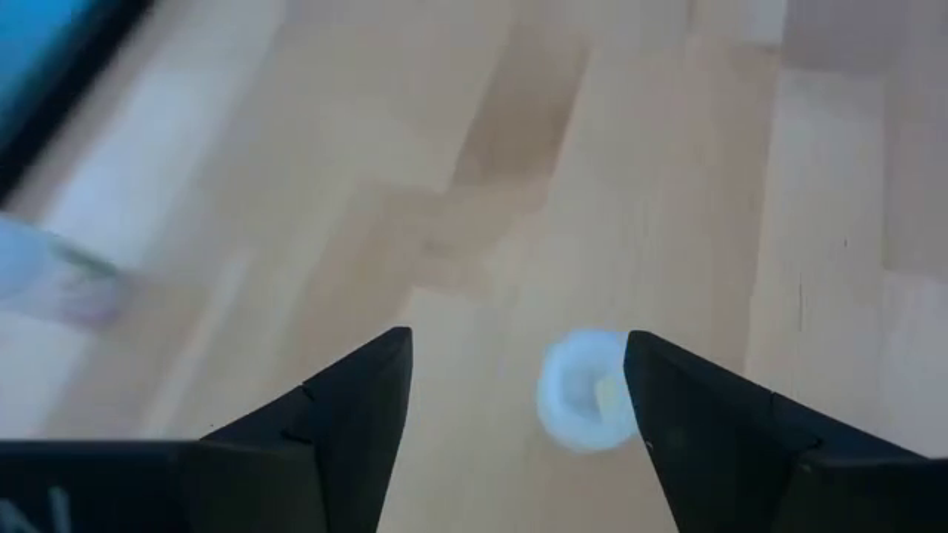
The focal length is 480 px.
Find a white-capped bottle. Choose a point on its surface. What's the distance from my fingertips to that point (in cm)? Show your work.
Where the fingertips would meet: at (522, 354), depth ≈ 11.0 cm
White-capped bottle: at (585, 388), depth ≈ 18.8 cm
Ahead = object depth - fingertip depth = 18.8 - 11.0 = 7.8 cm
Right of the fingertips ≈ 3.2 cm
Down from the fingertips ≈ 2.7 cm
Distance = √(ahead² + right² + down²) = √(7.8² + 3.2² + 2.7²) = 8.9 cm
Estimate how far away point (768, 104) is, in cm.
23.0
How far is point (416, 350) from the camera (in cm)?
20.5
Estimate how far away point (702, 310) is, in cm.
19.6
